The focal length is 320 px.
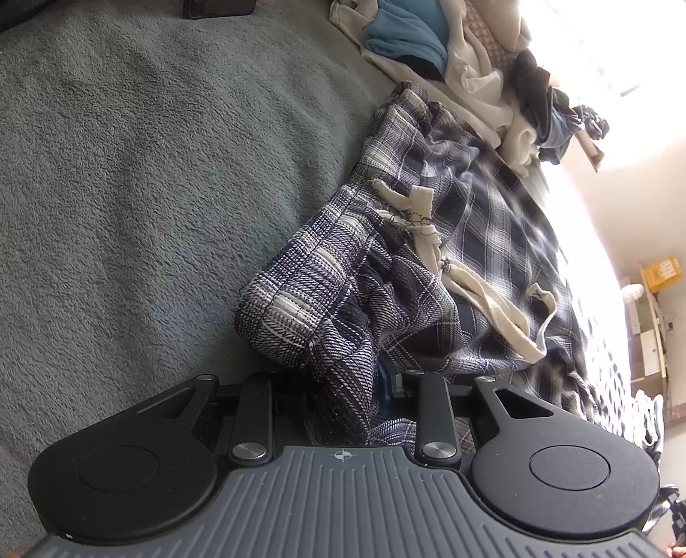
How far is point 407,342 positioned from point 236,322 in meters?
0.08

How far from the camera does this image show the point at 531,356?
0.23 meters

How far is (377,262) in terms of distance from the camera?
151 mm

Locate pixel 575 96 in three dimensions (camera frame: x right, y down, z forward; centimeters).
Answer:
(134.7, -108.2, 126.2)

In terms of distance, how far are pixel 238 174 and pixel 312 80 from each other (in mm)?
126

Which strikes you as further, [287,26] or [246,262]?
[287,26]

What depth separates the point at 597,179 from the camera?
1.32m

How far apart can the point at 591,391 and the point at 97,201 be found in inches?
21.80

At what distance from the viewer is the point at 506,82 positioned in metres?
0.38

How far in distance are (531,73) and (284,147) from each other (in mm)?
419

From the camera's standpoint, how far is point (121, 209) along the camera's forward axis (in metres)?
0.12

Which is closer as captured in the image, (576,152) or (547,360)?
(547,360)

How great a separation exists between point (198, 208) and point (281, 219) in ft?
0.14

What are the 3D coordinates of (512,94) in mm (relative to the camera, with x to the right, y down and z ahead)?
(250, -279, 369)

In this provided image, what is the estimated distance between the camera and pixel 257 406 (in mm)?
80

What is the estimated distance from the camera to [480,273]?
0.25 metres

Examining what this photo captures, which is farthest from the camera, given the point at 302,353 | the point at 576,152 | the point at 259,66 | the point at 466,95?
the point at 576,152

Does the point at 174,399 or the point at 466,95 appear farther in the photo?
the point at 466,95

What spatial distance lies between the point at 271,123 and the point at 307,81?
0.07 m

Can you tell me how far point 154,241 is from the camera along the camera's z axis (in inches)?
4.65

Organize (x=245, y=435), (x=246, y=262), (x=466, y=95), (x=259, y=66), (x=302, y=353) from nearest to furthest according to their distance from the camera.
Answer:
(x=245, y=435), (x=302, y=353), (x=246, y=262), (x=259, y=66), (x=466, y=95)

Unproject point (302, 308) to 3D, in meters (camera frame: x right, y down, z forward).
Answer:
(-0.015, 0.009, 0.116)

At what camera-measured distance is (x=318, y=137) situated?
195mm
